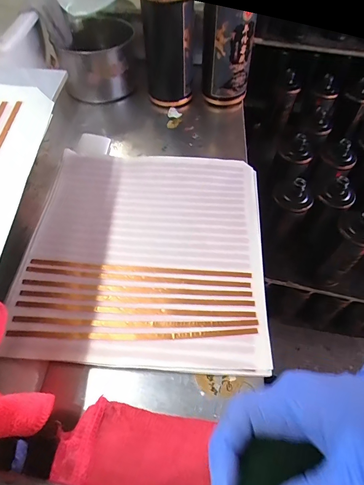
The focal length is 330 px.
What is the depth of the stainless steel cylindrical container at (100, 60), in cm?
62.6
